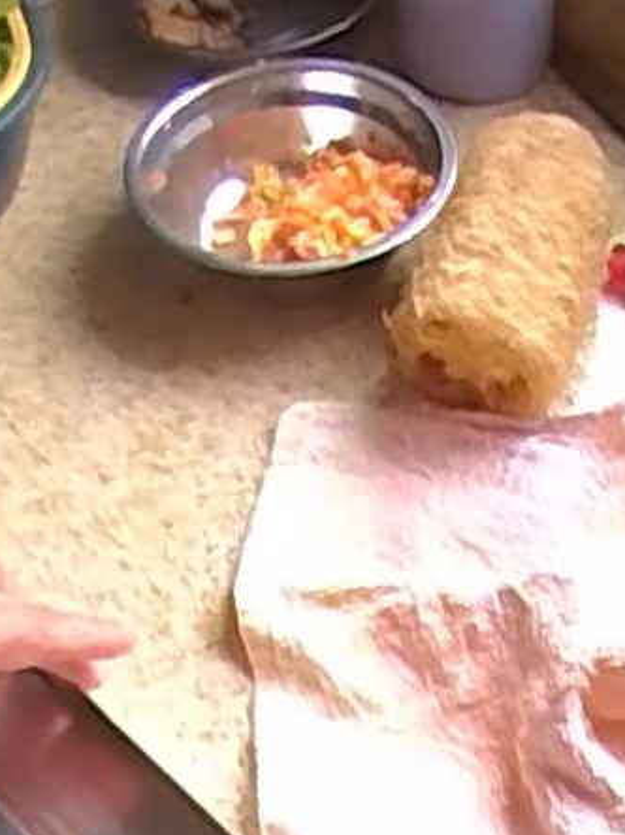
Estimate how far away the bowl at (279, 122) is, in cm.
67.2
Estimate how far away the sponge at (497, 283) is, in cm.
61.7
